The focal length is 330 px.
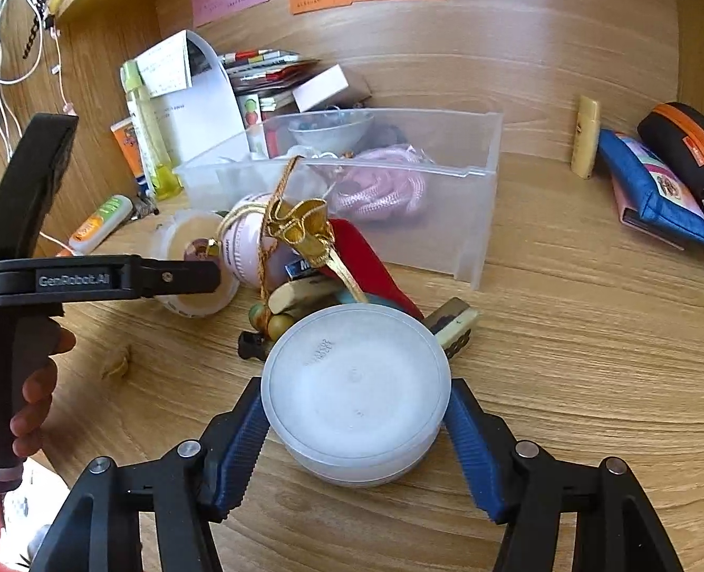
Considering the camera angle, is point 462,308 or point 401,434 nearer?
point 401,434

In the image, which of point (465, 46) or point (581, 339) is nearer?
point (581, 339)

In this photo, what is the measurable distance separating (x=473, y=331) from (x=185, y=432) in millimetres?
165

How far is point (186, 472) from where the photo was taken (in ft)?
0.199

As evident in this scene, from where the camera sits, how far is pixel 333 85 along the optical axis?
1.086 feet

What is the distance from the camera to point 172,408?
153 millimetres

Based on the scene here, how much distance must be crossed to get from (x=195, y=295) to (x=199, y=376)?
4.9 cm

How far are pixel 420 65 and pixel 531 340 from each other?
363mm

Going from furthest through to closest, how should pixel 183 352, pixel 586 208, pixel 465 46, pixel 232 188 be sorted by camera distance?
1. pixel 465 46
2. pixel 586 208
3. pixel 232 188
4. pixel 183 352

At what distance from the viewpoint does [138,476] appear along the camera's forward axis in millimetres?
59

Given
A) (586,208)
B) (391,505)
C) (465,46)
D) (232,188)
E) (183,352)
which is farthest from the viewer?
(465,46)

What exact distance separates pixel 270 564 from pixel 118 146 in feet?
1.826

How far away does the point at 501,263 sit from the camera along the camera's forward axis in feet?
0.693

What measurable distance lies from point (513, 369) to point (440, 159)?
23.0 cm

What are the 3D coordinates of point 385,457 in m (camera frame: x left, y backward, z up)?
(-0.010, -0.088, -0.052)

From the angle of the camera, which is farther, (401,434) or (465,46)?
(465,46)

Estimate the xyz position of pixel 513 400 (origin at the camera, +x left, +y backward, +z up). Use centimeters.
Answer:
(-7.7, -13.5, -5.4)

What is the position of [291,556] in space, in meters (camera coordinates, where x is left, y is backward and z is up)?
(0.025, -0.094, -0.106)

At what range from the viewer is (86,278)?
106 mm

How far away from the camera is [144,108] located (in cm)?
32.4

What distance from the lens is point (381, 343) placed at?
11.3cm

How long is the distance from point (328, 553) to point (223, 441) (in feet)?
0.230

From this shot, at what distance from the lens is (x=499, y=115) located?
0.245 metres
